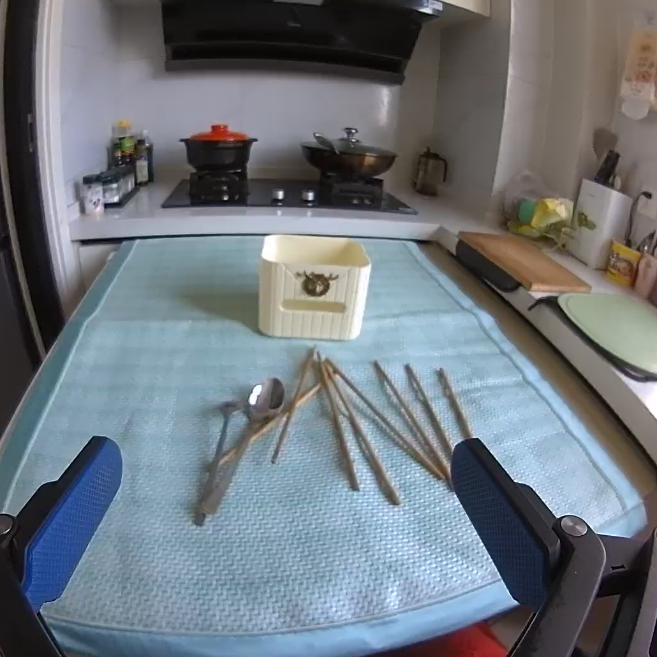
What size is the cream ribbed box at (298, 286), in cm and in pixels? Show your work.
Real size ~ 15.8 cm
Opposite edges: (259, 284), (367, 290)
Apparent size = sqrt((367 - 259)**2 + (290 - 284)**2) = 108 px
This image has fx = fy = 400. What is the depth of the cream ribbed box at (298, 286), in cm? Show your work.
Distance = focal length * real size / apparent size = 400 * 15.8 / 108 = 58.5 cm
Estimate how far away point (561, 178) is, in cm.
95.0
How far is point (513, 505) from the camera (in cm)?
7.3
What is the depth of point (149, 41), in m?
1.125
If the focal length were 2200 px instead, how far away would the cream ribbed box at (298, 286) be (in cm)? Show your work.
Distance = focal length * real size / apparent size = 2200 * 15.8 / 108 = 321.9 cm
